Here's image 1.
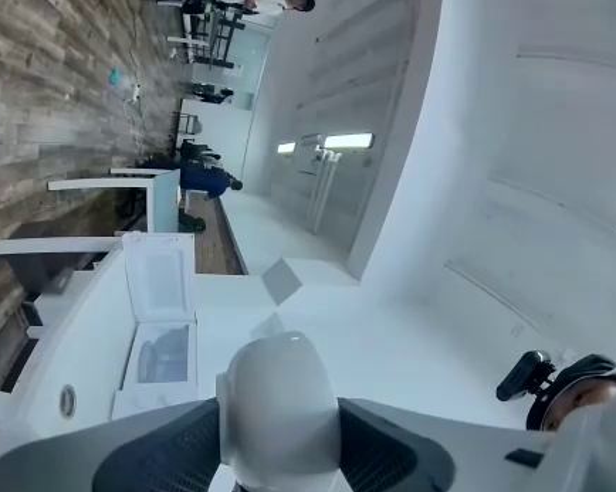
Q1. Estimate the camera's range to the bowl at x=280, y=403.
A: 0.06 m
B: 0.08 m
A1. B

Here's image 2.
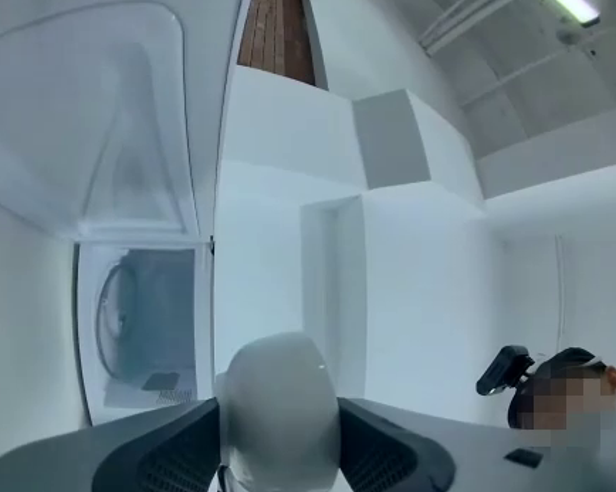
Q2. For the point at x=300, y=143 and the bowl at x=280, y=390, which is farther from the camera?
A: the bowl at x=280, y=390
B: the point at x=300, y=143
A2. B

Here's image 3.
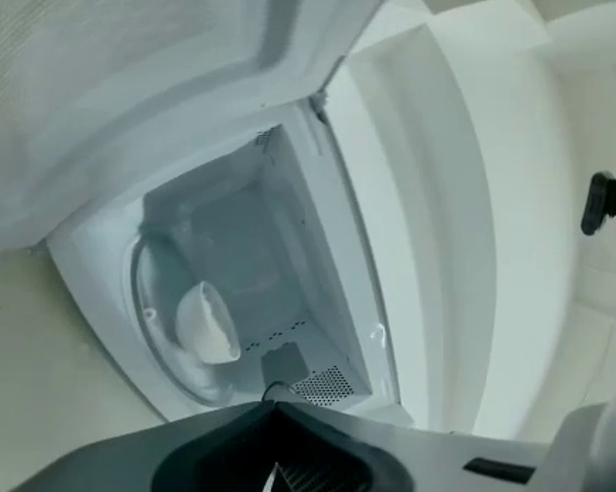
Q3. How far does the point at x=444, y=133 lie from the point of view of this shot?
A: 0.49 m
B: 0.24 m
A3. A

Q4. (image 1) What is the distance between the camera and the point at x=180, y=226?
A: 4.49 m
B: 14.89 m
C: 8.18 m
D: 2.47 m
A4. D

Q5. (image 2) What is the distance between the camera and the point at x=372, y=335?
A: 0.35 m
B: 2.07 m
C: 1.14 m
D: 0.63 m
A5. D

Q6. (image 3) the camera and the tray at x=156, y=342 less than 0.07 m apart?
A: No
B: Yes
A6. A

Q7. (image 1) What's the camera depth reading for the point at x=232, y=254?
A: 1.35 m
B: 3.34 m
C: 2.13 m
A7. C

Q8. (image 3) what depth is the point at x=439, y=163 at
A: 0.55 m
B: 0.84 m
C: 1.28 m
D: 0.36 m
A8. A

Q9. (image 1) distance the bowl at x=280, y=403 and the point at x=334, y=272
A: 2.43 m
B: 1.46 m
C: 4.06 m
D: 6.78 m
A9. B

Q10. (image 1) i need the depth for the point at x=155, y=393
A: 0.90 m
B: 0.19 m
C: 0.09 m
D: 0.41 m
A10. D

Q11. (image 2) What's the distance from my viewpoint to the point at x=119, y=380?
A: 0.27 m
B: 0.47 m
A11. A

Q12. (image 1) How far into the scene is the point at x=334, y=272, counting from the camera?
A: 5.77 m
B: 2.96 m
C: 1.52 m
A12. C

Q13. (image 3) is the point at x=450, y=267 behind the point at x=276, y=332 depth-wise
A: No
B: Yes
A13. B

